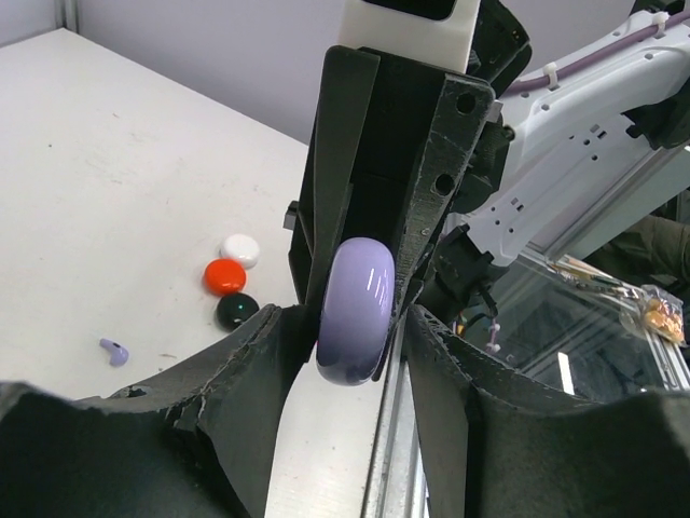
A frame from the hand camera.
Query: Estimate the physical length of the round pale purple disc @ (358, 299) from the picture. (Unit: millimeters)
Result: Approximately 48 mm.
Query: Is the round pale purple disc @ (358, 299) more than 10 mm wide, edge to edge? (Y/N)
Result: Y.
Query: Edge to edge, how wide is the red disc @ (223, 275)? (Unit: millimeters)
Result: roughly 47 mm
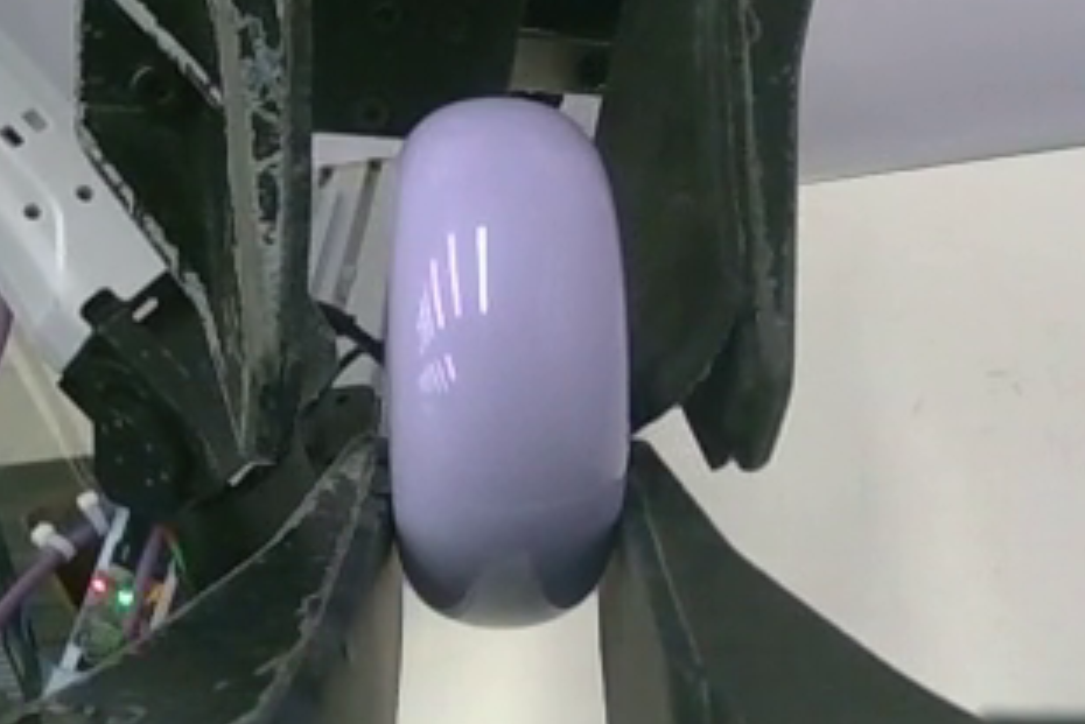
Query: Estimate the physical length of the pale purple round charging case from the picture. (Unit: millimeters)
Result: Approximately 46 mm.
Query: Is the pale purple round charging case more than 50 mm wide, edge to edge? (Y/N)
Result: N.
